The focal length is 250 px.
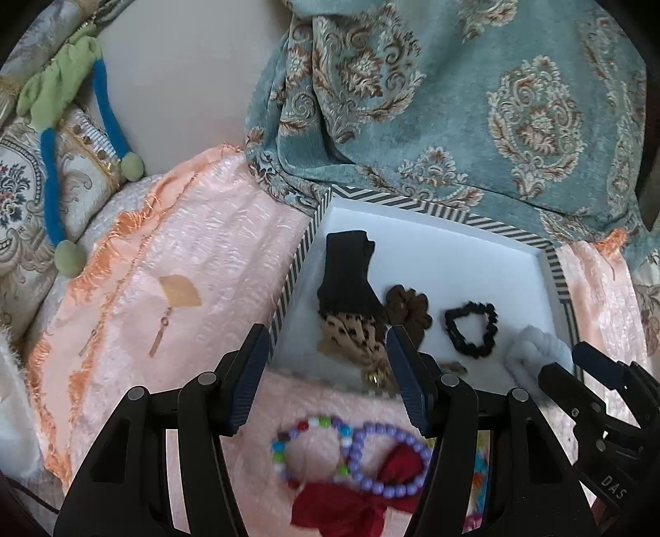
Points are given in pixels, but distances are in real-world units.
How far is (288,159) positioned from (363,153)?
0.365 feet

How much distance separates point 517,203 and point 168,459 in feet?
1.768

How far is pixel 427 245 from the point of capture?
28.8cm

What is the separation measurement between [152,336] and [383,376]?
0.776 ft

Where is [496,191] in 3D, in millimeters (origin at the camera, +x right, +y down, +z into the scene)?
(267, -124, 321)

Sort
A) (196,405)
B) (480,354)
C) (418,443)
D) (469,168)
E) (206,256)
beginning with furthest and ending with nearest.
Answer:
(469,168), (206,256), (480,354), (418,443), (196,405)

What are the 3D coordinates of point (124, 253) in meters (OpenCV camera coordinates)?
(-0.285, -0.025, 0.275)

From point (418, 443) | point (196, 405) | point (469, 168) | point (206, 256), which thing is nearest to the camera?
point (196, 405)

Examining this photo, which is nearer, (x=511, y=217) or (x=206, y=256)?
(x=206, y=256)

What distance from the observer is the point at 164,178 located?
1.221 ft

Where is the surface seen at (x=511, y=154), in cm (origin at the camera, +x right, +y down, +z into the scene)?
(28.5, -17.9, 28.6)

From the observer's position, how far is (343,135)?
1.086ft

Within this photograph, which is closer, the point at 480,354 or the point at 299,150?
the point at 480,354

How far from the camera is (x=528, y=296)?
0.242 meters

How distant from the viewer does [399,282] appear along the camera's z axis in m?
0.258

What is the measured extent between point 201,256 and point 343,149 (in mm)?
248

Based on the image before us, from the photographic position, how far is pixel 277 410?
0.597ft

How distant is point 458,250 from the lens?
284 millimetres

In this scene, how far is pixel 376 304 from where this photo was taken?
208 mm

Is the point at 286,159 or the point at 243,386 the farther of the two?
the point at 286,159

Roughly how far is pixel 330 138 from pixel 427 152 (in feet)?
0.483

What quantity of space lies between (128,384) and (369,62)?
1.664 ft

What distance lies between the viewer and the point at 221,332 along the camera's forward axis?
0.207 m
